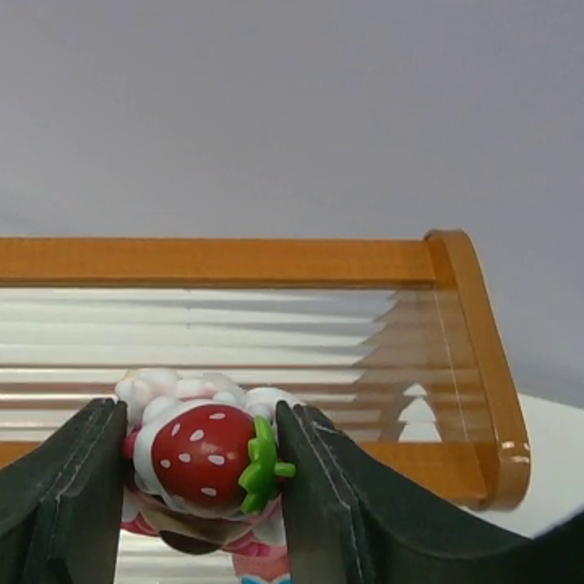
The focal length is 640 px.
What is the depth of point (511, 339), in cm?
51.8
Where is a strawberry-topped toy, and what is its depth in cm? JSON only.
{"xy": [206, 474], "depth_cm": 11.2}
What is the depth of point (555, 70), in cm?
31.6
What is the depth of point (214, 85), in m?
0.393
